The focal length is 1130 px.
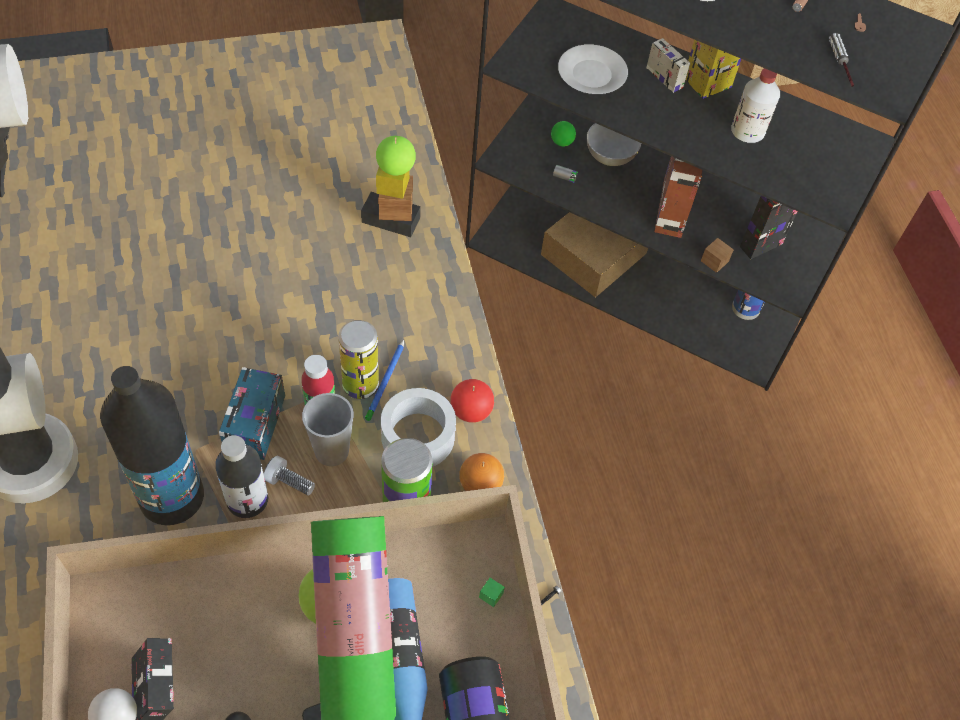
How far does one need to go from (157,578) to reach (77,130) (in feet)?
2.705

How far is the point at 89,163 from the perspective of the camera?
6.055ft

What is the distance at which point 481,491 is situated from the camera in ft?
4.880

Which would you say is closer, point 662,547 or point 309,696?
point 309,696

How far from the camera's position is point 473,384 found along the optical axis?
1596 millimetres

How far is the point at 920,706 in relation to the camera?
7.360 ft

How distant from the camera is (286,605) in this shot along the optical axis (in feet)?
4.799

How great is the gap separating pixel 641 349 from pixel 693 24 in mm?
879

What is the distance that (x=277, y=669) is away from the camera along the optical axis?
1.418 metres

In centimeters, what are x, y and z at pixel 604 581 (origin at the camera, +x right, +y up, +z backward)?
(25.9, -46.1, -234.5)

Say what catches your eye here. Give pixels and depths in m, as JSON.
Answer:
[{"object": "can", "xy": [406, 470], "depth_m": 1.444}]

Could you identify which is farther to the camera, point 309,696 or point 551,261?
point 551,261

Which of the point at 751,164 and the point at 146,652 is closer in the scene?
the point at 146,652

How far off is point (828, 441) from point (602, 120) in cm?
91.3

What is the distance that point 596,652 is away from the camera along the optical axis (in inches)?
89.09

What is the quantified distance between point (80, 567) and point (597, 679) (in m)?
1.143

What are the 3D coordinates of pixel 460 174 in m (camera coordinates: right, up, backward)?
(-0.051, 0.481, -2.921)

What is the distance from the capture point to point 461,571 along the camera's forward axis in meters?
1.502
